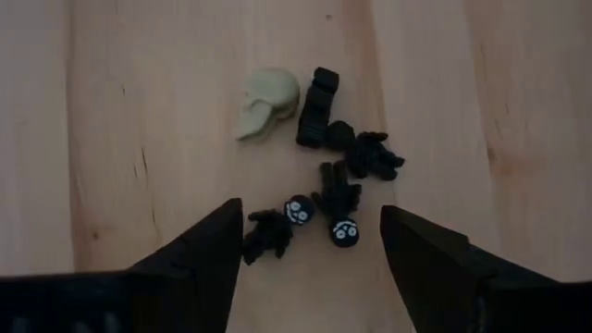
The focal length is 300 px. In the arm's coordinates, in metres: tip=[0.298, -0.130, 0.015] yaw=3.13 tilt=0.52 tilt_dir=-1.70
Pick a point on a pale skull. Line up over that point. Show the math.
Pale skull: pixel (266, 102)
Spot straight below the gripper: (318, 221)
Gap right in the picture ≈ -0.023 m
Gap up in the picture ≈ 0.048 m
Picture right, in the arm's axes = (cos(yaw), sin(yaw)) = (cos(3.13), sin(3.13)) = (-1.000, 0.012)
Picture up, in the arm's axes = (-sin(yaw), cos(yaw)) = (-0.012, -1.000)
Move = gap right × picture right + gap up × picture up = -0.023 × (-1.000, 0.012) + 0.048 × (-0.012, -1.000) = (0.022, -0.048) m
Goal = tip + move = (0.298, -0.130) + (0.022, -0.048) = (0.320, -0.178) m
Distance to move = √(0.022² + (-0.048)²) = 0.053 m
Lined up before the move (within 0.02 m)? 0.053 ≥ 0.02, so no
